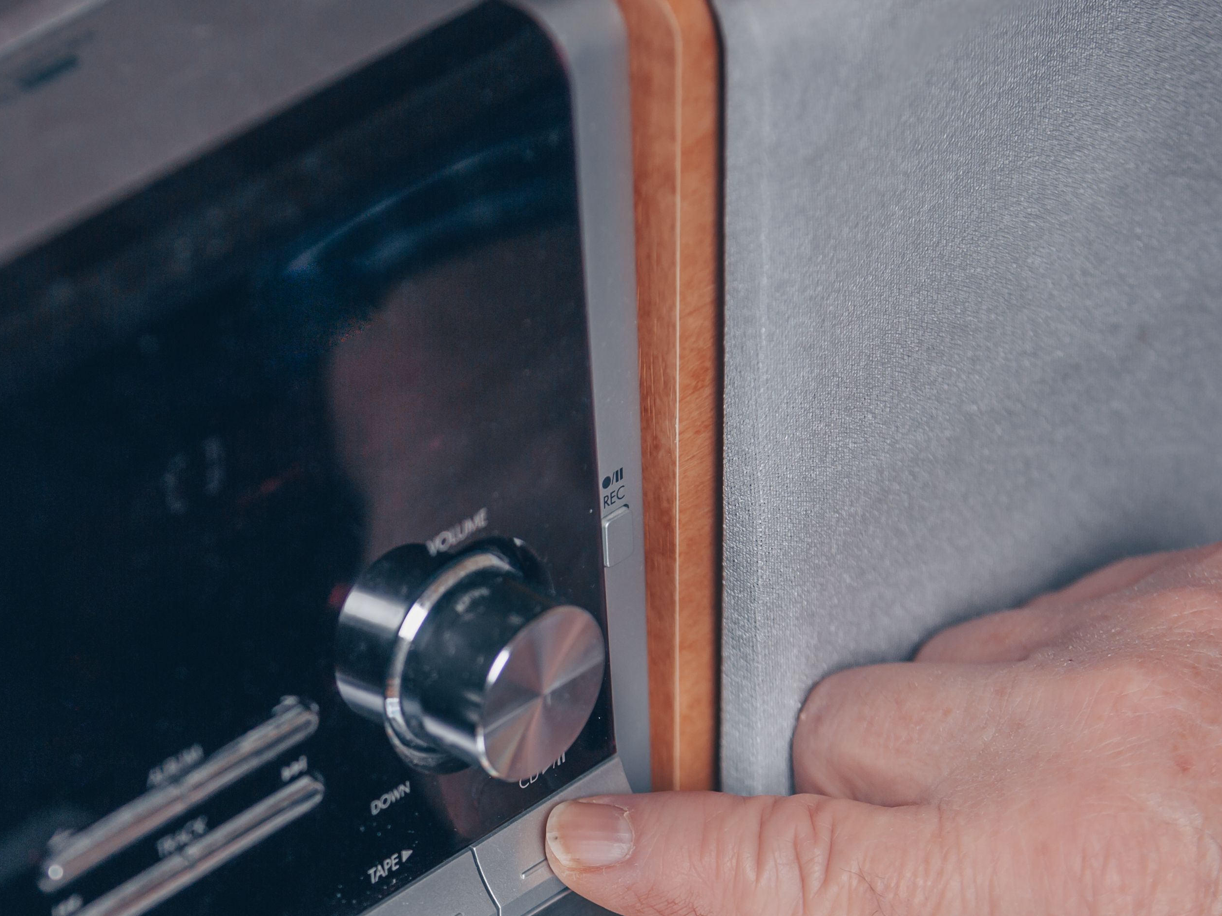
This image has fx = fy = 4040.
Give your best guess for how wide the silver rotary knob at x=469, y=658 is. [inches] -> Approximately 1.5 inches
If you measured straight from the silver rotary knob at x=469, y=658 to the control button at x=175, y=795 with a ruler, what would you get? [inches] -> Approximately 2.0 inches
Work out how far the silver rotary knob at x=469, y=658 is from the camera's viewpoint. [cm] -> Approximately 61.5 centimetres
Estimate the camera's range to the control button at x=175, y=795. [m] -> Approximately 0.600 metres
